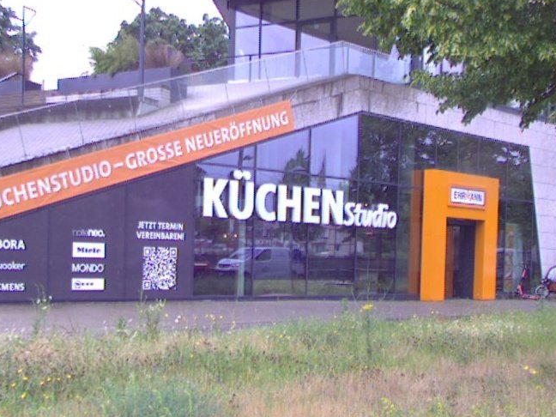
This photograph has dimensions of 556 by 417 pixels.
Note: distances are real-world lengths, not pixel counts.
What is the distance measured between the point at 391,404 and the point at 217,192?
1428 cm

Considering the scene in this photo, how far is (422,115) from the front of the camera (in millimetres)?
27487

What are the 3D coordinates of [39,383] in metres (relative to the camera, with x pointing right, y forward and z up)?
(-2.04, 7.06, -1.44)

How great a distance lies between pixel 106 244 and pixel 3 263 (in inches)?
103

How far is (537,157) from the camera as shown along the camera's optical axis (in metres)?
33.0

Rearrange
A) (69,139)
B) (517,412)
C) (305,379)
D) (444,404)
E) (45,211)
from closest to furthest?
(444,404), (517,412), (305,379), (45,211), (69,139)

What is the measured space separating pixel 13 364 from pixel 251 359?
8.46 feet

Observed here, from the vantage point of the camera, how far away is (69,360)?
8.14m

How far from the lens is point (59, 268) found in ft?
60.5

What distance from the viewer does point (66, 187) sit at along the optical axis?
18590mm

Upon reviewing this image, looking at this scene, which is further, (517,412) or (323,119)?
(323,119)

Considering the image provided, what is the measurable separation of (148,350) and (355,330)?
4333 mm

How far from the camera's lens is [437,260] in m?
27.4

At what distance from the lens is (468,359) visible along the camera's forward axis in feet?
34.3

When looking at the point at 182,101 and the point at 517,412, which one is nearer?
the point at 517,412

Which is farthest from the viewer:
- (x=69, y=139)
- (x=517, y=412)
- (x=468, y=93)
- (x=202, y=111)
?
(x=202, y=111)

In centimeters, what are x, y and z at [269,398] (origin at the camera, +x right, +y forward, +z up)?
(-8, 717, -155)

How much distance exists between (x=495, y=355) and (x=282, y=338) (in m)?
2.68

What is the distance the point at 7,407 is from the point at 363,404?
2960 millimetres

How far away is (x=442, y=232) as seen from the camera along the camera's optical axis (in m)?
27.7

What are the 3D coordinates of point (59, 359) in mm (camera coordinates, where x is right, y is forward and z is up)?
(-2252, 8531, -1495)

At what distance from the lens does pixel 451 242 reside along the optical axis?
30493 mm
